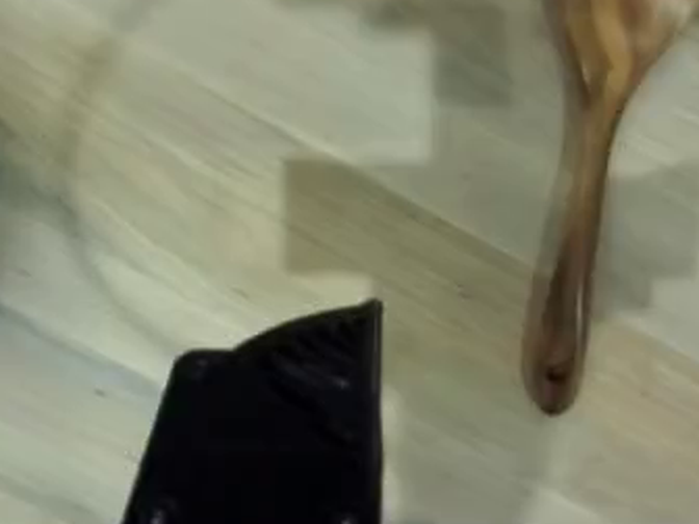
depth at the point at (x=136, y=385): 37.4 cm
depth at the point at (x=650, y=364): 35.6 cm
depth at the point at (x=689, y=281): 34.5 cm
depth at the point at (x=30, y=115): 34.7 cm
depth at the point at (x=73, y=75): 34.2 cm
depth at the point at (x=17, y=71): 34.3 cm
